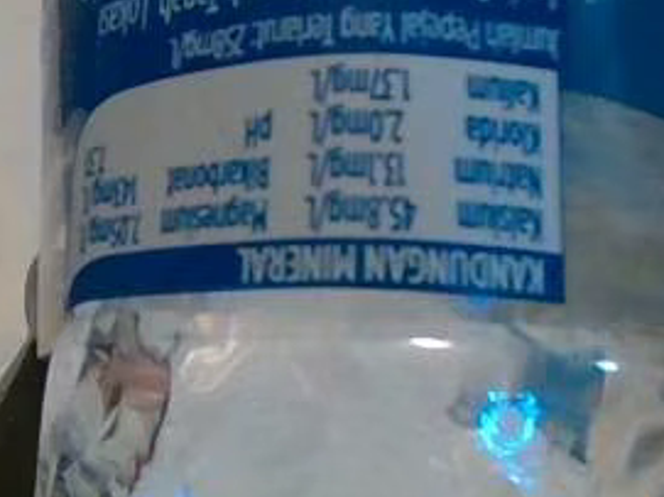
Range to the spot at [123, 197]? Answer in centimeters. The range from the camera to the spot at [123, 197] is 6.6 cm.
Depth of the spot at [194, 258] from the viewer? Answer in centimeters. The z-distance from the camera to the spot at [194, 258] is 6.4 cm.
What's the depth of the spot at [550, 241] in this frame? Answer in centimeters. The range from the camera to the spot at [550, 241] is 6.3 cm.
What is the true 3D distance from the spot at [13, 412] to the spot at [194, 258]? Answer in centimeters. The real-world distance between the spot at [13, 412] and the spot at [194, 258] is approximately 2.1 cm.
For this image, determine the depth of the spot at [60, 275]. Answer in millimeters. The camera is separated from the spot at [60, 275] by 71 mm.
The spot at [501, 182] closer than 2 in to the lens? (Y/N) N
